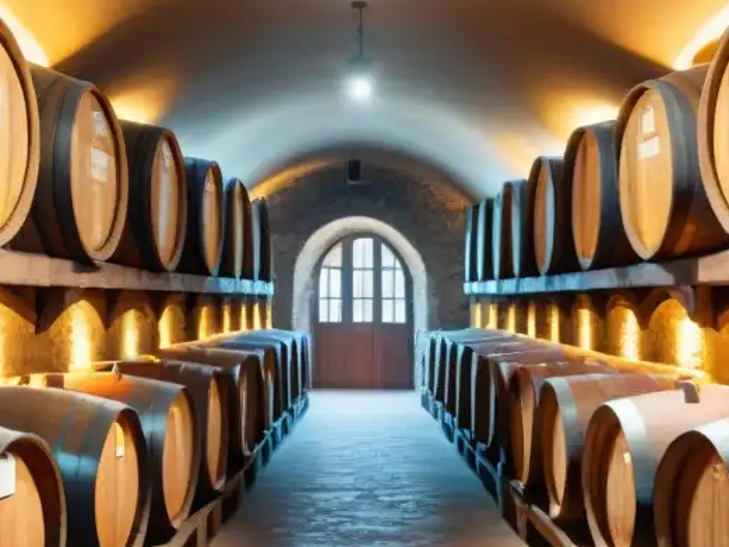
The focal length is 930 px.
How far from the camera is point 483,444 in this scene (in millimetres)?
7017

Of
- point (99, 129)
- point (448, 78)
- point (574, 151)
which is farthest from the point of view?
point (448, 78)

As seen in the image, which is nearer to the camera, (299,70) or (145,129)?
(145,129)

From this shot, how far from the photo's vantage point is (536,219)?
22.3 feet

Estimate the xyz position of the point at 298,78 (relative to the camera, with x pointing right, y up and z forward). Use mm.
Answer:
(-628, 1845, 8648)

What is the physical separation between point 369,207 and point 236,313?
4251mm

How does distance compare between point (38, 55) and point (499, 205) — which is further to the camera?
point (499, 205)

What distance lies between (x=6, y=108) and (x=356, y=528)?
12.1 feet

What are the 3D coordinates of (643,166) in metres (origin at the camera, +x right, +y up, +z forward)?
(1.31, 0.51, 4.34)

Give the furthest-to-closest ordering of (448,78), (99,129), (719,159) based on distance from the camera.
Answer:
1. (448,78)
2. (99,129)
3. (719,159)

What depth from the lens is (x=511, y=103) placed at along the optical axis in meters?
8.13

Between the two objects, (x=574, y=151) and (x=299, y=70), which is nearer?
(x=574, y=151)

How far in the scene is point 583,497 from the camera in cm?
427

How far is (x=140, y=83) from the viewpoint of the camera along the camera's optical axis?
6751 millimetres

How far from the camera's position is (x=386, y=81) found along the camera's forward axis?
896cm

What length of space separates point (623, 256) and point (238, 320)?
21.9 ft

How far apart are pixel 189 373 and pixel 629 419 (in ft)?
8.29

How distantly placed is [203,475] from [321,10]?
11.5 feet

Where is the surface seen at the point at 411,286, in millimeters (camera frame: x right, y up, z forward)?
(834, -224, 16614)

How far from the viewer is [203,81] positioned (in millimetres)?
7556

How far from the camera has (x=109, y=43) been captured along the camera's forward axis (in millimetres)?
5812

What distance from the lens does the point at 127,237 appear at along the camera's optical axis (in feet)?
17.5

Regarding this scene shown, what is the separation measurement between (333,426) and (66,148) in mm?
7490
